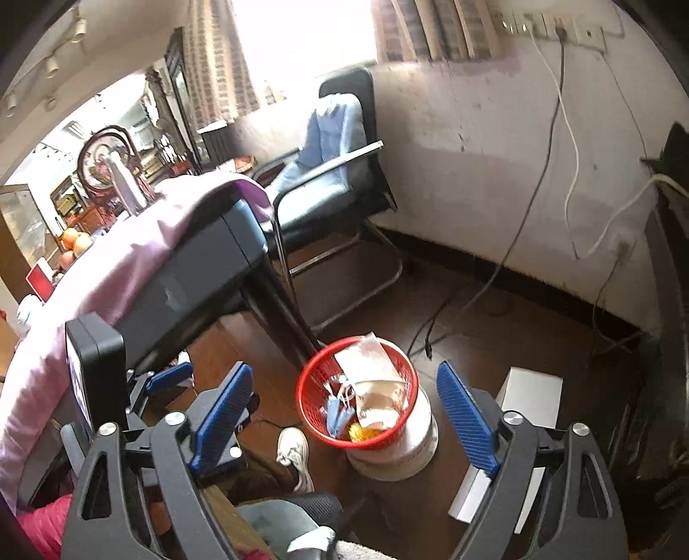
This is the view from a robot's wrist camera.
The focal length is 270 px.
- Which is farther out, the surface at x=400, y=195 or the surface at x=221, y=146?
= surface at x=221, y=146
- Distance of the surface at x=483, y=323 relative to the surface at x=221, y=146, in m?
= 2.062
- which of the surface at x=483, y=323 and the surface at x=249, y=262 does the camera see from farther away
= surface at x=483, y=323
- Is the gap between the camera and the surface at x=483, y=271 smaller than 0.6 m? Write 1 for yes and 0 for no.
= 0
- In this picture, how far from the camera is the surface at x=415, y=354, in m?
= 0.878
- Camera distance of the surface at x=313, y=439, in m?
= 0.747
